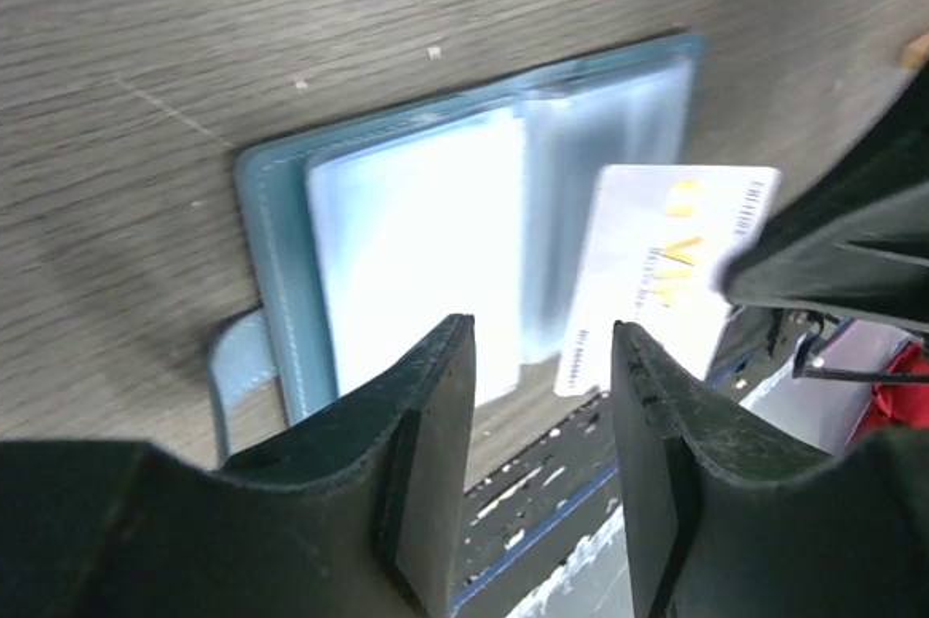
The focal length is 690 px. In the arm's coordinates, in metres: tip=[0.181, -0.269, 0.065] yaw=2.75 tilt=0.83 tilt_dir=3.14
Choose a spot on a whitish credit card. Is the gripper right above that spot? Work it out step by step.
Whitish credit card: at (679, 214)
Spot straight below the gripper: (419, 246)
Error right in the picture ≈ 0.064 m
Error up in the picture ≈ -0.003 m
Picture right, in the arm's axes = (cos(yaw), sin(yaw)) = (cos(2.75), sin(2.75)) = (-0.924, 0.382)
Picture up, in the arm's axes = (-sin(yaw), cos(yaw)) = (-0.382, -0.924)
Move = error right · picture right + error up · picture up = 0.064 · (-0.924, 0.382) + (-0.003) · (-0.382, -0.924) = (-0.058, 0.027) m
Goal = tip + move = (0.181, -0.269) + (-0.058, 0.027) = (0.123, -0.242) m
Length of the move = √((-0.058)² + 0.027²) = 0.064 m
Lined up (within 0.02 m)? 0.064 ≥ 0.02, so no
